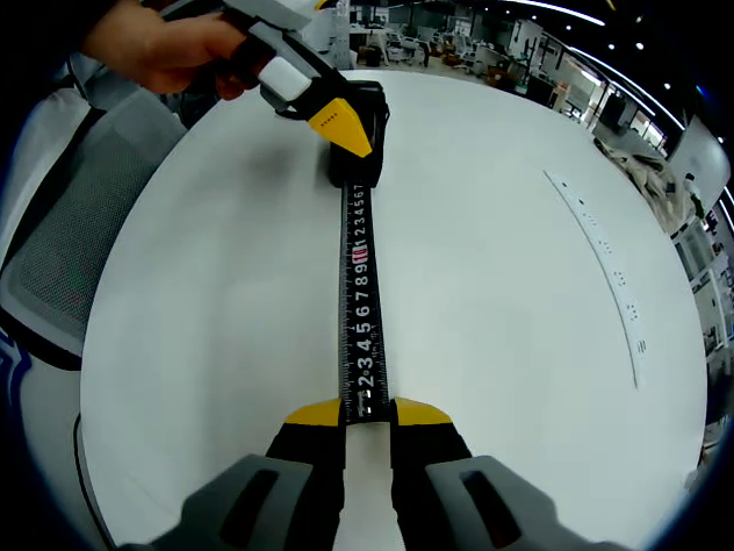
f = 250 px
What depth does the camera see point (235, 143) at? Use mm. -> Roughly 265 mm.
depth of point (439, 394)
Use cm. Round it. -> Roughly 13 cm.
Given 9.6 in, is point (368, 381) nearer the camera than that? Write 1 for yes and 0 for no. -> 1
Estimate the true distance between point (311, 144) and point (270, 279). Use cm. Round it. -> Roughly 18 cm.
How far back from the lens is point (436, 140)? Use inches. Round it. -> Roughly 10 in.
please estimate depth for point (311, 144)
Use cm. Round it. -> Roughly 25 cm.
